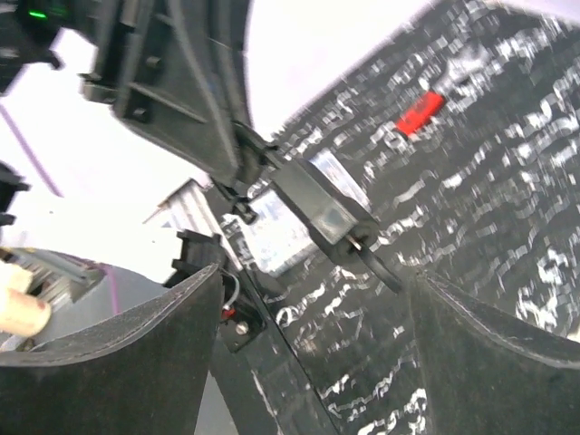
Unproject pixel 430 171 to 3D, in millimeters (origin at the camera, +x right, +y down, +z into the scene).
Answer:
(223, -73, 612)

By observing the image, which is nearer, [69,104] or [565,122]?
[565,122]

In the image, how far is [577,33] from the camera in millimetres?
621

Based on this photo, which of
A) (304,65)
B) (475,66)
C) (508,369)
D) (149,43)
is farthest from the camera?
(304,65)

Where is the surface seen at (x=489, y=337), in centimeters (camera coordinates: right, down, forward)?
(4.0, 2.4, 7.6)

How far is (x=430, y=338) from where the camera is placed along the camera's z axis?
0.115m

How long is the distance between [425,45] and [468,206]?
1.320ft

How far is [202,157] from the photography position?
8.51 inches

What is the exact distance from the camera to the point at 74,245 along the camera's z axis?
1.602ft

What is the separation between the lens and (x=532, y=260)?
470 mm

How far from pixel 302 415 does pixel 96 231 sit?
349 millimetres

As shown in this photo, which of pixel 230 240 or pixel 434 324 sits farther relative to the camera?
pixel 230 240

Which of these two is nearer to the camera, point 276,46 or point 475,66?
point 475,66

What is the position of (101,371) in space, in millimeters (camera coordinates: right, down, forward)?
(-32, 26, 68)

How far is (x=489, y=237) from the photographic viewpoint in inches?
20.17

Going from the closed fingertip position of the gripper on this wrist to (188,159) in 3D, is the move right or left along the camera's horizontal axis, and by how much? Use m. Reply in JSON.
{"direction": "left", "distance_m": 0.064}

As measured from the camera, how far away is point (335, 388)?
503mm

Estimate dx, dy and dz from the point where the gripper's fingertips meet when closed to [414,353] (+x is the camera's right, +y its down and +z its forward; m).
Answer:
(0.147, 0.151, 0.331)

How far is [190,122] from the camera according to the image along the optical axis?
0.720 feet

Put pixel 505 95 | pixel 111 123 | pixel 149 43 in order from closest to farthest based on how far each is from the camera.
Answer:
pixel 149 43
pixel 505 95
pixel 111 123

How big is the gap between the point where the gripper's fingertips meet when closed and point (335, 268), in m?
0.458

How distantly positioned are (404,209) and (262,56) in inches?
16.79

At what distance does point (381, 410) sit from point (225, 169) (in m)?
0.391

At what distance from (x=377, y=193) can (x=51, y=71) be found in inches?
22.04

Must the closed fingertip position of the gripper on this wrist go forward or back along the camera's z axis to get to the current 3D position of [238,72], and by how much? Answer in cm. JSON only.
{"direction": "forward", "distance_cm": 7.7}

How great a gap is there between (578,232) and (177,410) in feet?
1.745

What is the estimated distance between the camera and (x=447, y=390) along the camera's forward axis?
0.099 meters
